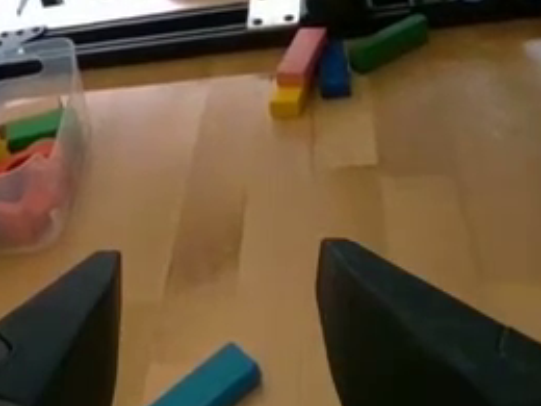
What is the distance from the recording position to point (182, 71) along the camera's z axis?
652 millimetres

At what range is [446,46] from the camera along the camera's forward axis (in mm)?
617

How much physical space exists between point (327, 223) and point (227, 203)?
75 millimetres

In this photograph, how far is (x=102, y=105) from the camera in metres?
0.626

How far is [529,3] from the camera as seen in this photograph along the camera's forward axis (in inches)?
24.75

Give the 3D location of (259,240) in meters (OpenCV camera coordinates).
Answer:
(-0.010, 0.025, 0.468)

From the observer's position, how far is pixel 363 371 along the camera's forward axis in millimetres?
92

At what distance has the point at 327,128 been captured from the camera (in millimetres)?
552

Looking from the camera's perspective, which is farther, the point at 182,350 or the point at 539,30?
the point at 539,30

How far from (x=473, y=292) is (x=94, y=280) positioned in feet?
1.188

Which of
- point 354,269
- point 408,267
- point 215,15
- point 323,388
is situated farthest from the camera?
point 215,15

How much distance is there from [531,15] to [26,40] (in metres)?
0.504

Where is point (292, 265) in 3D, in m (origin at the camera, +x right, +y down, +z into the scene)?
(0.012, 0.040, 0.449)

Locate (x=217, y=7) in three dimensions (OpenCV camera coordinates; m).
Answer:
(-0.057, -0.209, 0.711)

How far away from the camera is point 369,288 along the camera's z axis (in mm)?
90

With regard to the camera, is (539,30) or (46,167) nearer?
(46,167)

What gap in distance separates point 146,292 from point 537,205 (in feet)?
0.833

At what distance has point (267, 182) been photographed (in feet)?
1.682

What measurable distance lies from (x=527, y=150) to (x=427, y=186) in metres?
0.075

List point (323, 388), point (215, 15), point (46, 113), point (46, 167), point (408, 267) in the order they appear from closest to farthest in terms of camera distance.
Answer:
point (323, 388), point (408, 267), point (46, 167), point (46, 113), point (215, 15)

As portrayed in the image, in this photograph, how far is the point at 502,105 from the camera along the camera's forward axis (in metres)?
0.546

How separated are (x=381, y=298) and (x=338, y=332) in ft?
0.047

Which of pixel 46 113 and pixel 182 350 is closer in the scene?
pixel 182 350
